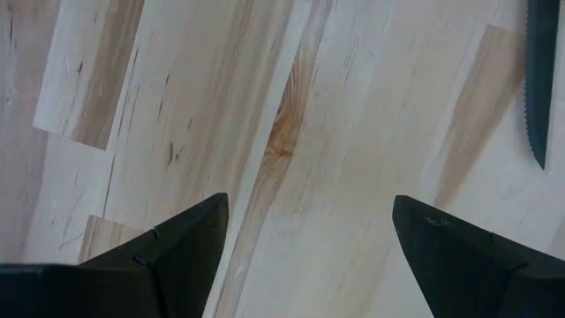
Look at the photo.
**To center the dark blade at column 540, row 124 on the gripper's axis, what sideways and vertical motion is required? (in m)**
Right: 0.133 meters, then up: 0.021 meters

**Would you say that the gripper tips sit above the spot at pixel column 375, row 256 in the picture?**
Yes

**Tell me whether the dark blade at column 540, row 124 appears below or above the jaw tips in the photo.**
Above

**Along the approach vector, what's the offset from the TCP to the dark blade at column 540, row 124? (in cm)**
Approximately 6.1 centimeters

